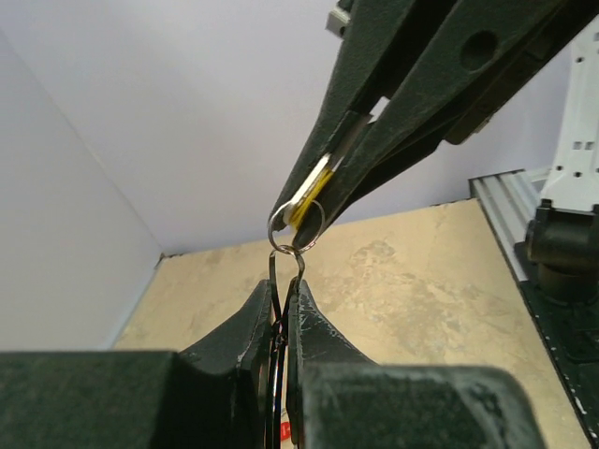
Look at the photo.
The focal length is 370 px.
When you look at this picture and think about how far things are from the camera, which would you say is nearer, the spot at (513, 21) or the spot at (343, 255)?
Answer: spot at (513, 21)
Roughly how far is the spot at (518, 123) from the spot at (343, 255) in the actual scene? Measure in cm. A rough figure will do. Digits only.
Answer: 39
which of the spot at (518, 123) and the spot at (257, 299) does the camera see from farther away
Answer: spot at (518, 123)
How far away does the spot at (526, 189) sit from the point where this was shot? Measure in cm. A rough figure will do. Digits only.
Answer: 65
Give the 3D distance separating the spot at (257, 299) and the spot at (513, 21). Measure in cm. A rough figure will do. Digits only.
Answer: 10
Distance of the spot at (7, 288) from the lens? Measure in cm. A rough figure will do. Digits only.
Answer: 57
